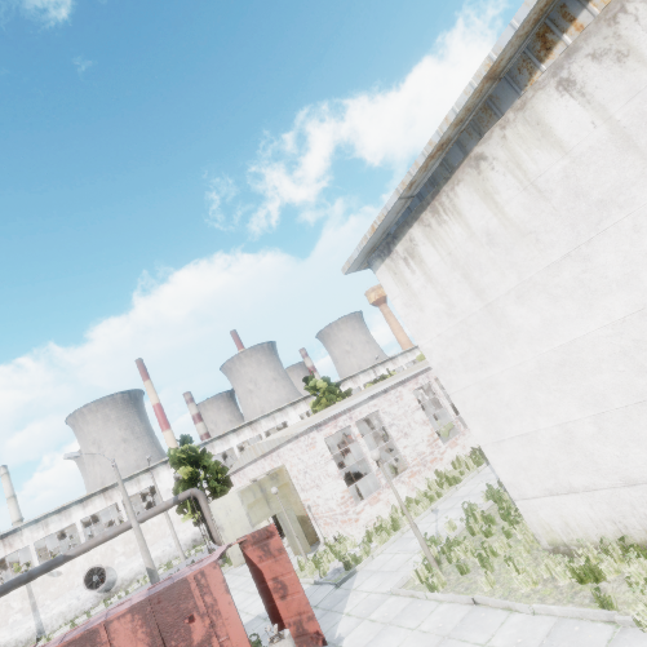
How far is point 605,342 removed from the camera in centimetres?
759

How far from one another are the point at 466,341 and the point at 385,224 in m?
3.32

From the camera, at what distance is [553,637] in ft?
23.7

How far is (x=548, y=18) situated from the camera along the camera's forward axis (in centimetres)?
687

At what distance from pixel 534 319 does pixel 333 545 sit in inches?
555

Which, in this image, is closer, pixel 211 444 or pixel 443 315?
pixel 443 315

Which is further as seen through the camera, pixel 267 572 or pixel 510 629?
pixel 267 572

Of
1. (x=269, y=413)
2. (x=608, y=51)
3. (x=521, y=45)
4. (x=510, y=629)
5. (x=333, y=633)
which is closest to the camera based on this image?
(x=608, y=51)

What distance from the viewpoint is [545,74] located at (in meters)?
7.11

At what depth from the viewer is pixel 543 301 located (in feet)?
26.8

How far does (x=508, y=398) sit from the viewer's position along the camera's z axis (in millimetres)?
9283

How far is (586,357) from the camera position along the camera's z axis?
7.87 m

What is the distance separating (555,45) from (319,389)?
35.0 m

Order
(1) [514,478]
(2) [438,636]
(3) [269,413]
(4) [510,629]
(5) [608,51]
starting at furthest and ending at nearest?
(3) [269,413]
(1) [514,478]
(2) [438,636]
(4) [510,629]
(5) [608,51]

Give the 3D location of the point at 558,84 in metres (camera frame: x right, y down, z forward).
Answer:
(3.80, -3.91, 7.02)

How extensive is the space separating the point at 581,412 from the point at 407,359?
208 feet

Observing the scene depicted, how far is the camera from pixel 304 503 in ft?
68.1

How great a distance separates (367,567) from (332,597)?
63.6 inches

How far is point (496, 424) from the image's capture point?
31.8 feet

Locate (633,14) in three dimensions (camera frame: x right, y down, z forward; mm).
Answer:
(4338, -4369, 6142)

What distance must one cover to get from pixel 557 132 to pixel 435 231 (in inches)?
114

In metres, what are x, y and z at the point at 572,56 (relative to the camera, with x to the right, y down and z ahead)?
(3.88, -4.22, 6.78)

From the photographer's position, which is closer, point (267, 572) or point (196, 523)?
point (267, 572)
